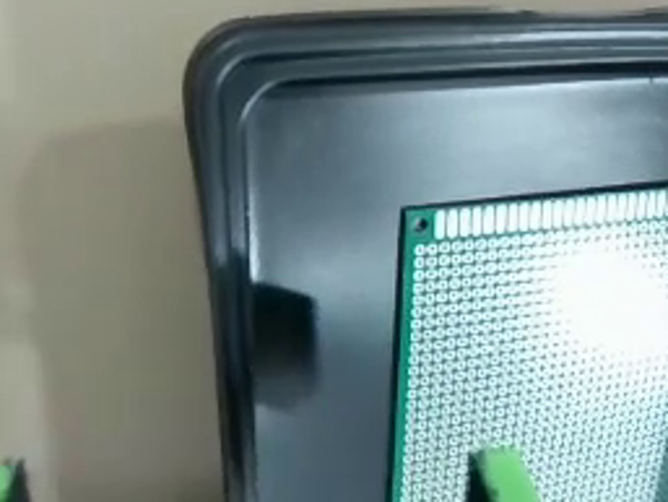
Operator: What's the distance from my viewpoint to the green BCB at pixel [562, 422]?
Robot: 0.20 m
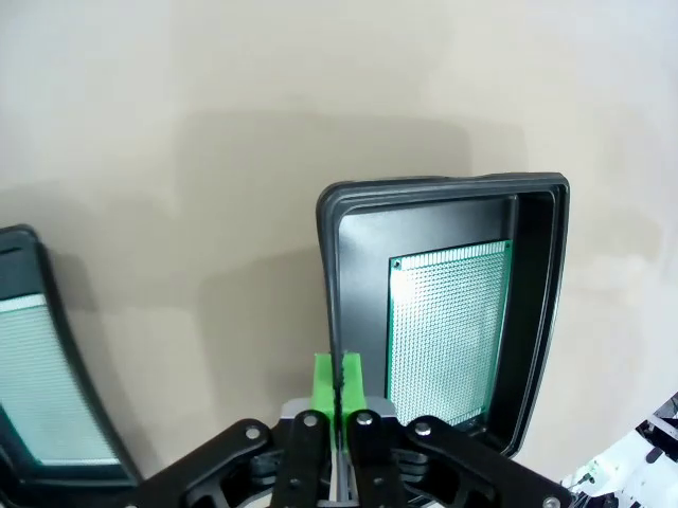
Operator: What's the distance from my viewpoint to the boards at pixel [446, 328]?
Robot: 0.18 m
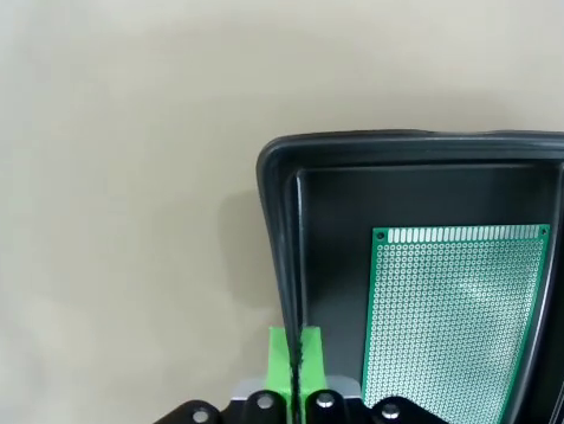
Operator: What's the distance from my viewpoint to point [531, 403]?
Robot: 0.18 m
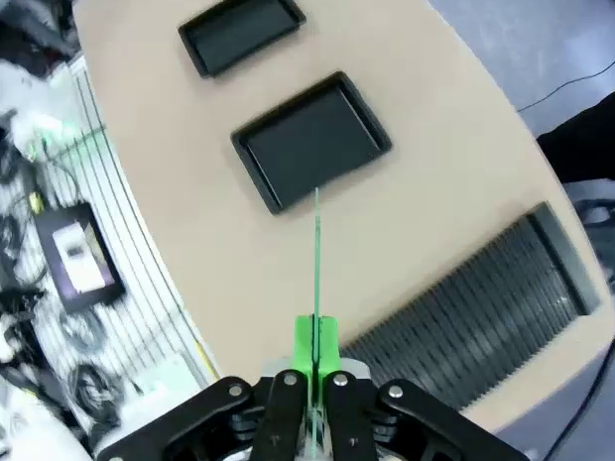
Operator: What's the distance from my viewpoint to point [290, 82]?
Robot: 0.52 m
